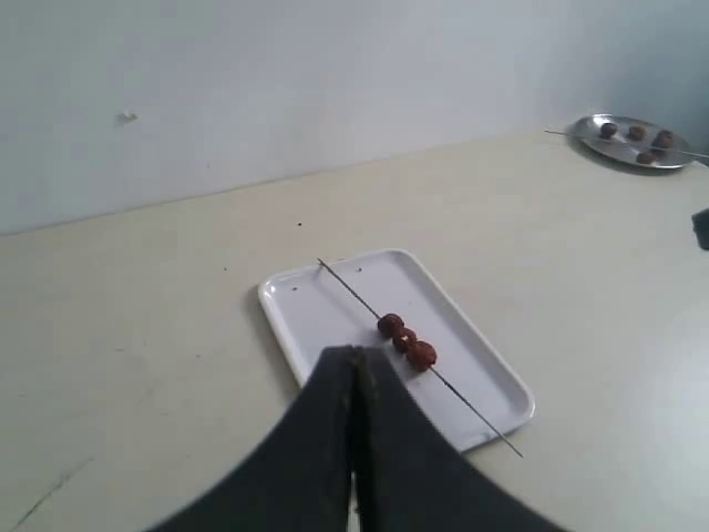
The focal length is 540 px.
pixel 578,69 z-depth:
95 cm
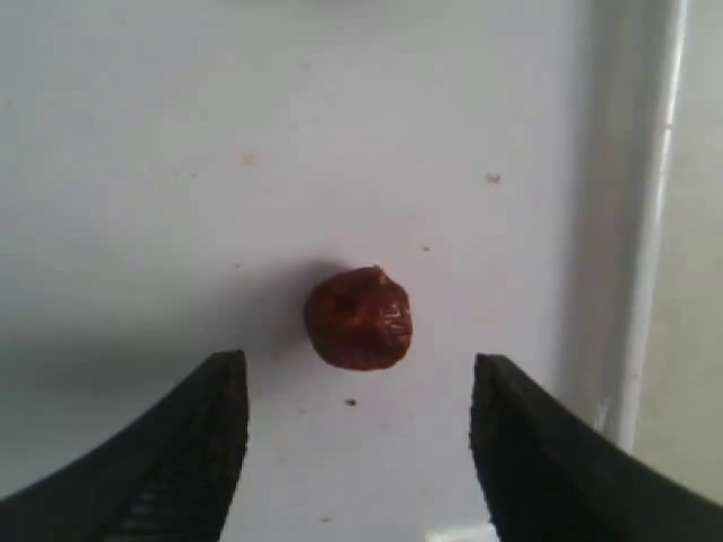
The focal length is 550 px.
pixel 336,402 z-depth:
15 cm
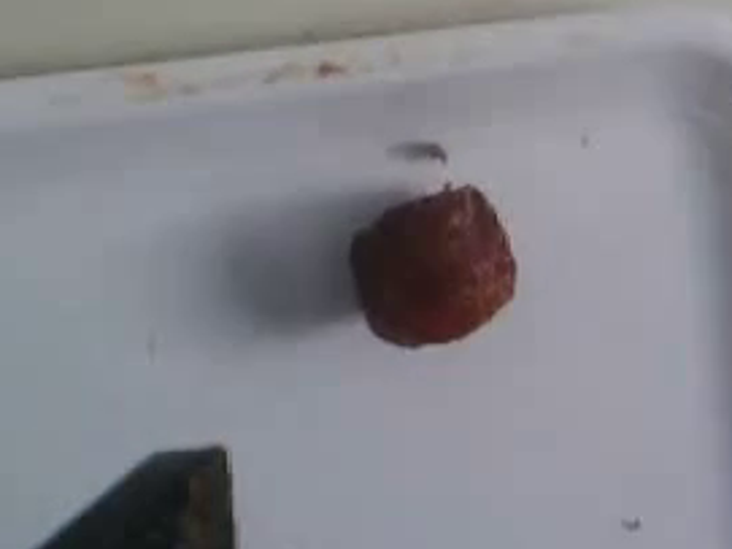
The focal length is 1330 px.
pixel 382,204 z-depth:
21 cm
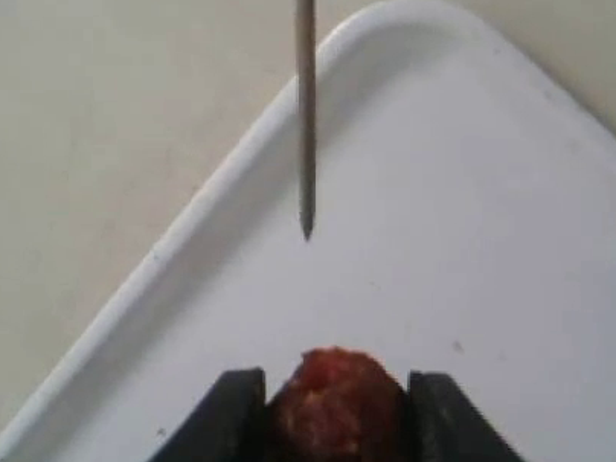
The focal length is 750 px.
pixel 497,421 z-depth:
23 cm
